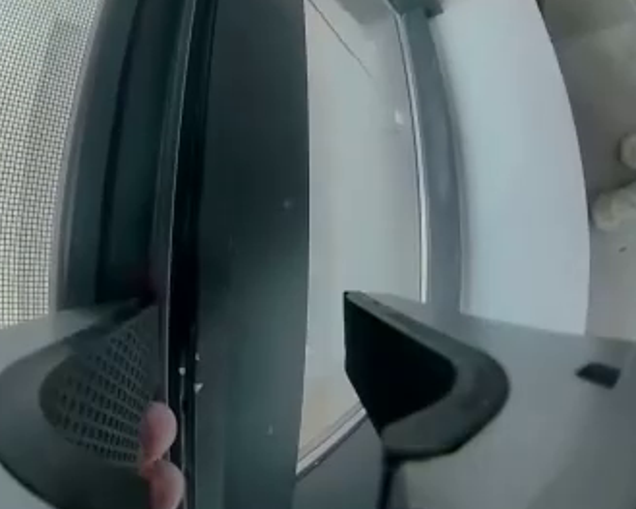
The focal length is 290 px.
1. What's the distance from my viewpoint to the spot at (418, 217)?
0.694 m
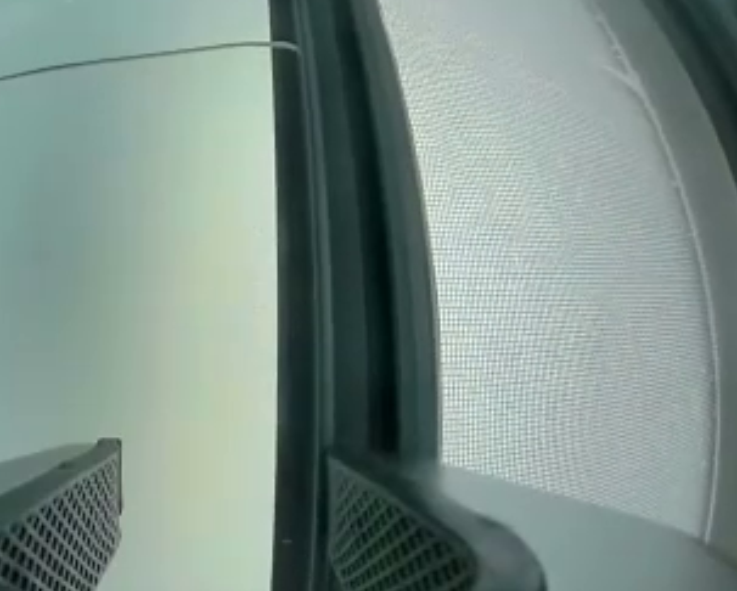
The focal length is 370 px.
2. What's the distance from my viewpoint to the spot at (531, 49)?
0.280 m
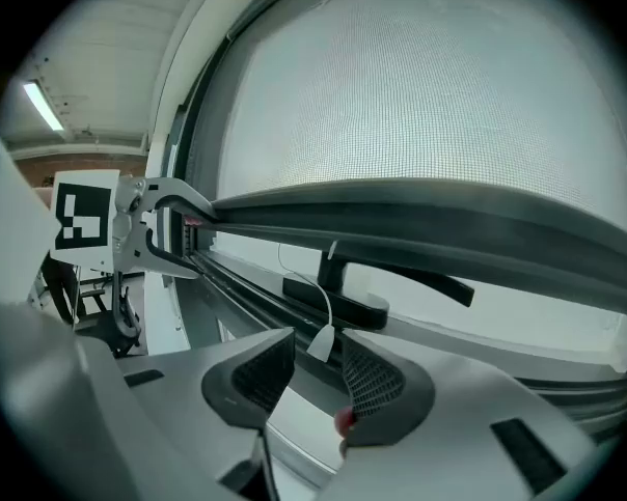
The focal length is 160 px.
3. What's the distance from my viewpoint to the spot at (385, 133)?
0.132 m
